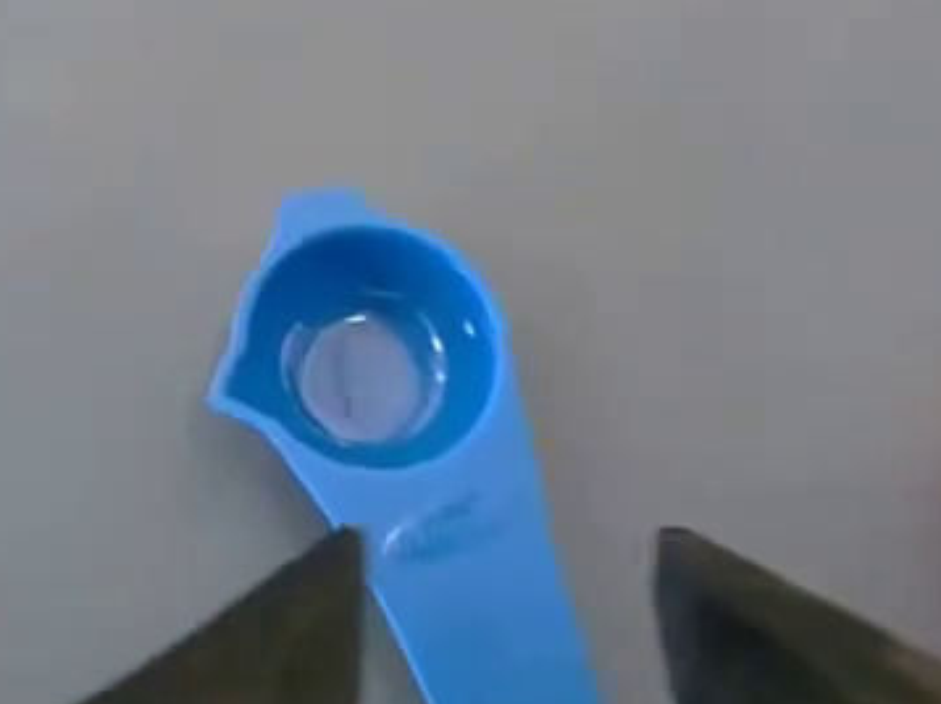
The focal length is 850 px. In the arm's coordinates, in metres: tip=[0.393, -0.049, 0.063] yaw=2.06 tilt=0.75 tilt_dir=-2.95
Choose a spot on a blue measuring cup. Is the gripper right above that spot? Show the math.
Blue measuring cup: pixel (385, 474)
Spot straight below the gripper: (410, 621)
Gap right in the picture ≈ -0.007 m
Gap up in the picture ≈ 0.027 m
Picture right, in the arm's axes = (cos(yaw), sin(yaw)) = (cos(2.06), sin(2.06)) = (-0.470, 0.883)
Picture up, in the arm's axes = (-sin(yaw), cos(yaw)) = (-0.883, -0.470)
Move = gap right × picture right + gap up × picture up = -0.007 × (-0.470, 0.883) + 0.027 × (-0.883, -0.470) = (-0.021, -0.019) m
Goal = tip + move = (0.393, -0.049) + (-0.021, -0.019) = (0.372, -0.068) m
Distance to move = √((-0.021)² + (-0.019)²) = 0.028 m
Lined up (within 0.02 m)? 0.028 ≥ 0.02, so no
